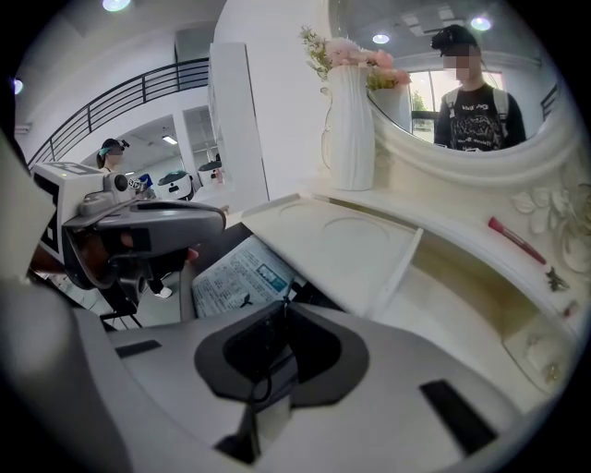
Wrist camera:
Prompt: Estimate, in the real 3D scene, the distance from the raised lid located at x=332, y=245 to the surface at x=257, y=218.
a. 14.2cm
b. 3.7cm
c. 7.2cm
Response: a

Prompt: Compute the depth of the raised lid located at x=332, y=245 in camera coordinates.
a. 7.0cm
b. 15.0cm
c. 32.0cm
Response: b

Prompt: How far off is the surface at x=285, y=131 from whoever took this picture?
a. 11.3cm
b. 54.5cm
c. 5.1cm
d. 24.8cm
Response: b

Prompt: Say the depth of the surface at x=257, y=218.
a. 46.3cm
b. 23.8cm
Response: b

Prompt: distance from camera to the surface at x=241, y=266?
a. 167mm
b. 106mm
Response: a

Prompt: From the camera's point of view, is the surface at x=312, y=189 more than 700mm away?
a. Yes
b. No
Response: b

